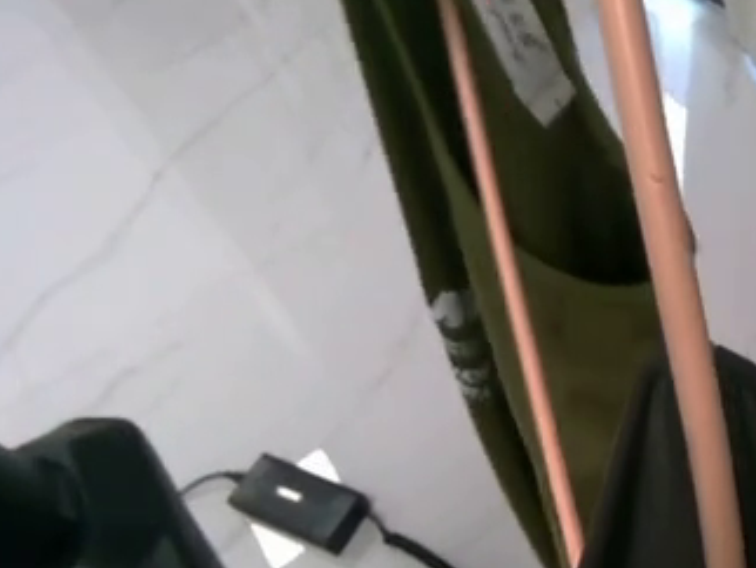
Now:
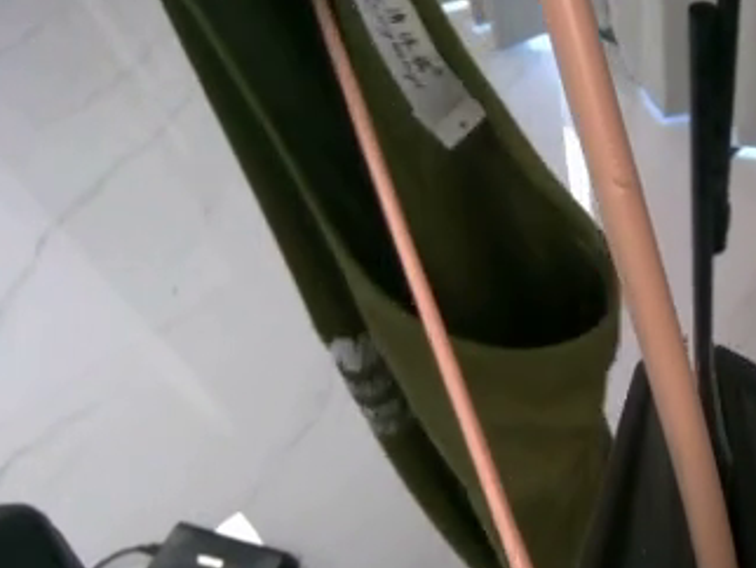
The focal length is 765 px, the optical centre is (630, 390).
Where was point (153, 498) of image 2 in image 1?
[246, 429]
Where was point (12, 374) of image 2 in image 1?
[124, 300]
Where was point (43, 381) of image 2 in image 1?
[151, 309]
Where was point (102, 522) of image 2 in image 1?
[198, 447]
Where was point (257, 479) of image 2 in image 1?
[339, 420]
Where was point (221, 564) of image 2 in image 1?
[299, 497]
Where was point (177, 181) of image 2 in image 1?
[284, 125]
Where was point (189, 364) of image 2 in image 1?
[283, 303]
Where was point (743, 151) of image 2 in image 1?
out of view
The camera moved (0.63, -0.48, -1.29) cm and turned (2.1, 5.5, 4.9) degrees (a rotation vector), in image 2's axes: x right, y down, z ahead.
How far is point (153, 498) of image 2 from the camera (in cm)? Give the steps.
Same point in image 1: (246, 429)
Lens distortion: small
Without the rotation = (246, 429) rotated by (-2.1, -5.5, -4.9) degrees = (154, 498)
Shift in x = 154 - 153 = 1 px, too small to triangulate
Depth by eye ≈ 126.5 cm
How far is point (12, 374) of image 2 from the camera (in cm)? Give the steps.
Same point in image 1: (124, 300)
Lens distortion: too large to triangulate
Depth by eye ≈ 143.3 cm
